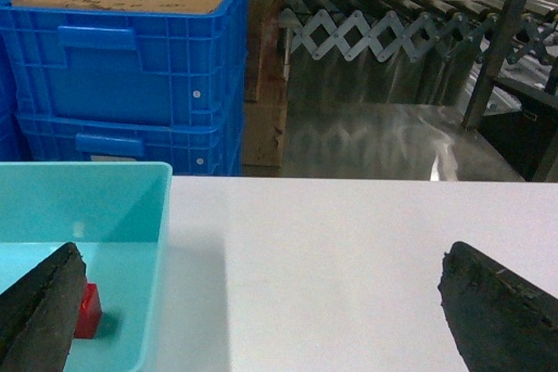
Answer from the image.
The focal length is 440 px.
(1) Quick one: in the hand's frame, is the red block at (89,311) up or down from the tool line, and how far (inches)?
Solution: down: 8.1 inches
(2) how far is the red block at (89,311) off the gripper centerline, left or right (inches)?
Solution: left: 4.6 inches
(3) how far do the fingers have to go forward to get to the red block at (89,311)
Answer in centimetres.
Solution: ~17.9 centimetres
